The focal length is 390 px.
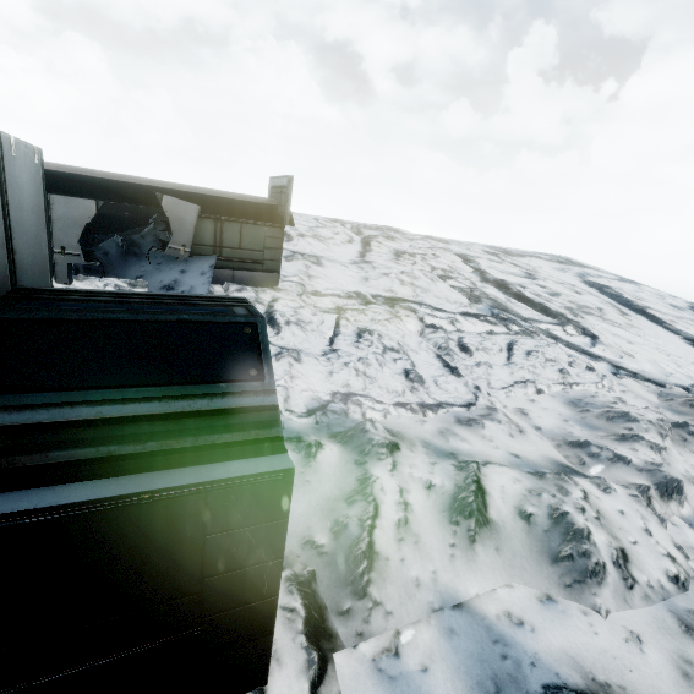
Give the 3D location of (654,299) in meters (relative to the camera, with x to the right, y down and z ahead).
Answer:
(25.33, -3.95, 33.05)

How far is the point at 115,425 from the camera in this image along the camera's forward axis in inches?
114

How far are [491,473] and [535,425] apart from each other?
12.4 feet

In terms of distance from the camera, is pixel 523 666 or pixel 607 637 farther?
pixel 607 637

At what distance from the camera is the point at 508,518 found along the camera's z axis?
272 inches

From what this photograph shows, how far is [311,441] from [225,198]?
11185 millimetres

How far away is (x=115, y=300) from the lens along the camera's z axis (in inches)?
143

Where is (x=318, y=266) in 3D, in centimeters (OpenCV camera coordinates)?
(-142, -402, 1945)

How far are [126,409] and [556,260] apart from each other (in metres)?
45.3

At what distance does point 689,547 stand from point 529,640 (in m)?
4.67

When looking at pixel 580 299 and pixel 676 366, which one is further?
pixel 580 299

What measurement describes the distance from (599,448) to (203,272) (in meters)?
12.6

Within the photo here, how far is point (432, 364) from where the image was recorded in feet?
42.0

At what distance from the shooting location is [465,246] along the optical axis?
1407 inches

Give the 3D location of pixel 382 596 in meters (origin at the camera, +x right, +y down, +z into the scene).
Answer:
(0.48, 3.39, 5.34)

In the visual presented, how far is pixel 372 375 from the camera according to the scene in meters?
11.1

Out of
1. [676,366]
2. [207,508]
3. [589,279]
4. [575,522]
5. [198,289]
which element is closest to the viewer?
[207,508]

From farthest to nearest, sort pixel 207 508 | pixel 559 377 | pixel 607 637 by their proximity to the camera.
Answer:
pixel 559 377 → pixel 607 637 → pixel 207 508

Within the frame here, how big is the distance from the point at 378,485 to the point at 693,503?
7.83 m

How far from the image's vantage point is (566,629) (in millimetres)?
5479

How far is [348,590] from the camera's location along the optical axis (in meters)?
5.33

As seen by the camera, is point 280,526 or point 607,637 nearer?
point 280,526

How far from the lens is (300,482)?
264 inches
